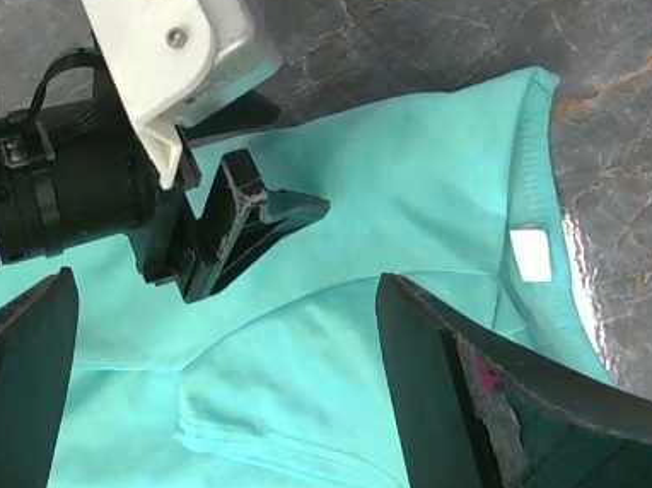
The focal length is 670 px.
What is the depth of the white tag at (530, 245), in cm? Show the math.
Real size ≈ 2.6 cm
Edge pixels: (528, 227), (534, 281)
Apparent size = sqrt((534 - 528)^2 + (281 - 227)^2) = 54 px
Distance from the camera = focal length * real size / apparent size = 670 * 2.6 / 54 = 32.3 cm
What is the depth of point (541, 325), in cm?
32.9
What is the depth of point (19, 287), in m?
0.433
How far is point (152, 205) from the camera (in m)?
0.249
